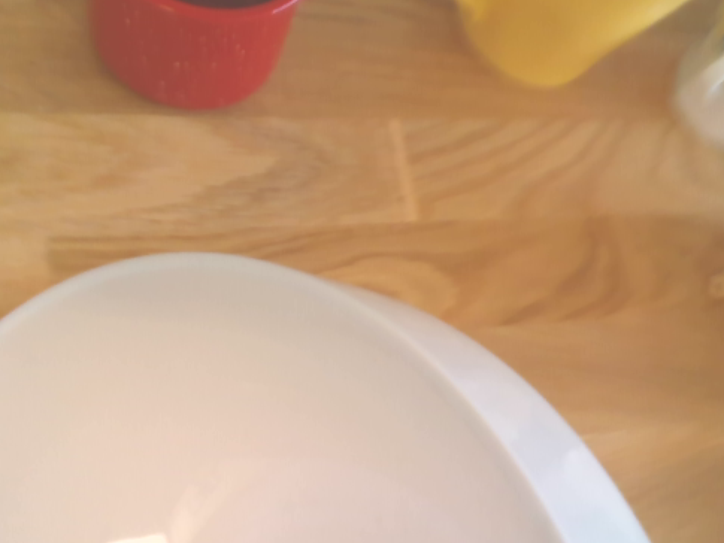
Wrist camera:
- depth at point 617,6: 0.354 m
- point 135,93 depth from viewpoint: 0.371 m
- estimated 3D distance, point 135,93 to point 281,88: 0.061 m
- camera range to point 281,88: 0.391 m
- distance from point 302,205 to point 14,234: 0.110 m
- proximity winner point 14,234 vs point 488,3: Point 14,234
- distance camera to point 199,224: 0.359 m
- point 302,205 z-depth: 0.375 m
